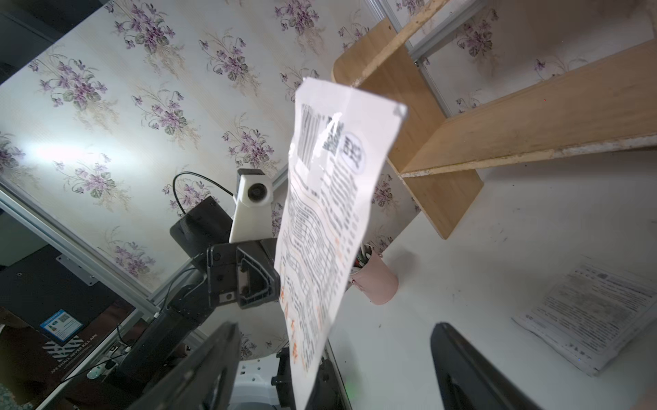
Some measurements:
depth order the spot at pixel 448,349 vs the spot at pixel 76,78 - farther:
the spot at pixel 76,78
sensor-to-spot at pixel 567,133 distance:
11 inches
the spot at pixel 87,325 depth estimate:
25 inches
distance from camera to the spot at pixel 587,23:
16 inches
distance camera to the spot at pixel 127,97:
23 inches
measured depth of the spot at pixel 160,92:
23 inches
